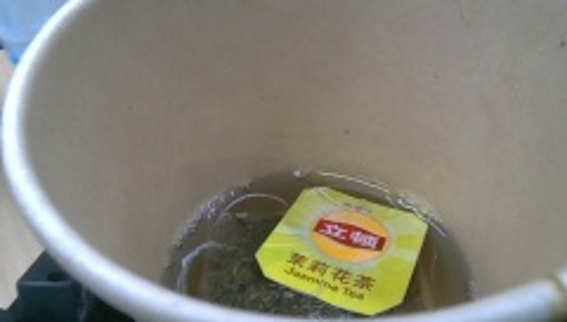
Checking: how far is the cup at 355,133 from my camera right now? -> 12.7 cm
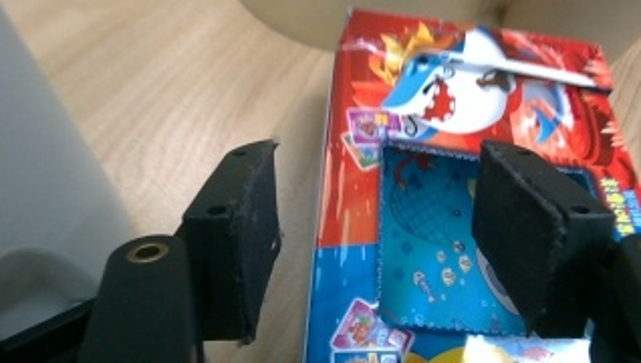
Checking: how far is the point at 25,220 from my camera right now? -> 8.0 cm
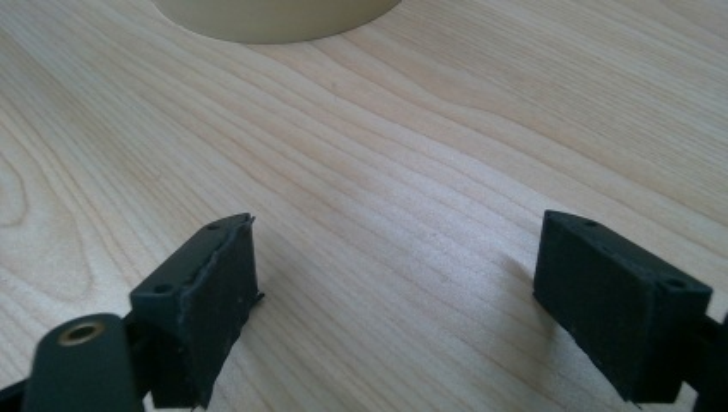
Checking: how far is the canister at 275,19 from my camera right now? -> 14.5 cm
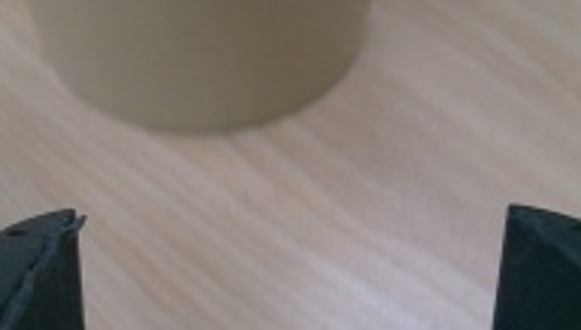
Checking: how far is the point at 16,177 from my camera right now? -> 22.5 cm
